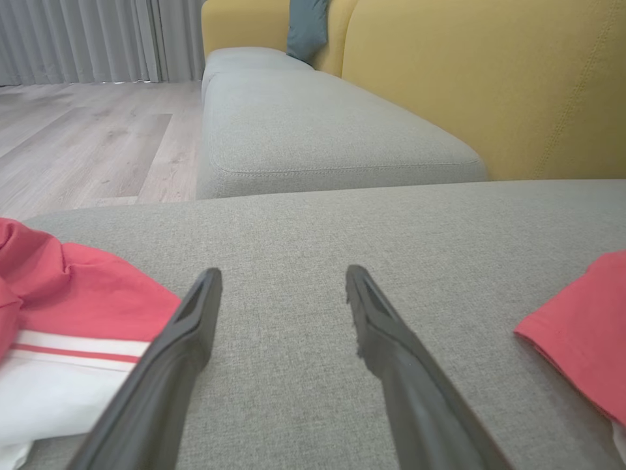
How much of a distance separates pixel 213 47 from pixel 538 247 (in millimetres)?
2793

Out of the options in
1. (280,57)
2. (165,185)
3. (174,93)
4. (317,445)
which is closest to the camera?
(317,445)

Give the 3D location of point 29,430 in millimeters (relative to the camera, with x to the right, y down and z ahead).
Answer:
(-132, 91, 127)

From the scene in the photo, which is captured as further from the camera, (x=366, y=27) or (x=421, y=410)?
(x=366, y=27)

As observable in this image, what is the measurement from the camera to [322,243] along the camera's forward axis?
0.286 m

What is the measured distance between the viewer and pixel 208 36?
2.420 m

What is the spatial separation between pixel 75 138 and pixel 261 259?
1.922m

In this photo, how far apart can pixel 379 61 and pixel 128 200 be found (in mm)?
1011

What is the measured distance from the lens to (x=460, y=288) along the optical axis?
0.244 meters

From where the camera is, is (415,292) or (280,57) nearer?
(415,292)

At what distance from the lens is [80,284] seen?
190mm

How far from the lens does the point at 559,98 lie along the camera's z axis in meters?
0.579

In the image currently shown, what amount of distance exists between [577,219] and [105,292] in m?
0.447

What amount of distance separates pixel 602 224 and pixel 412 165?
12.02 inches

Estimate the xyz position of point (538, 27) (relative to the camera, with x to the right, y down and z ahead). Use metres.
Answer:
(0.400, -0.369, 0.598)

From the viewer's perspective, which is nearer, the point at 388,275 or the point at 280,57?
the point at 388,275

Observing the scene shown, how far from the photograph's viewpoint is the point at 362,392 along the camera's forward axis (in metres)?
0.171

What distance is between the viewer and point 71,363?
0.151 m

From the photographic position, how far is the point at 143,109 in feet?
7.206

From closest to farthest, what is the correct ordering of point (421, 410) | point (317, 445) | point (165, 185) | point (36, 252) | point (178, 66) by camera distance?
point (421, 410)
point (317, 445)
point (36, 252)
point (165, 185)
point (178, 66)

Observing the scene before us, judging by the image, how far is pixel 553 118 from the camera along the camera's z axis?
594 millimetres

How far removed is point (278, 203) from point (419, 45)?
824mm

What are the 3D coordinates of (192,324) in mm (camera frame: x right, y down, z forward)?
(-30, 23, 77)
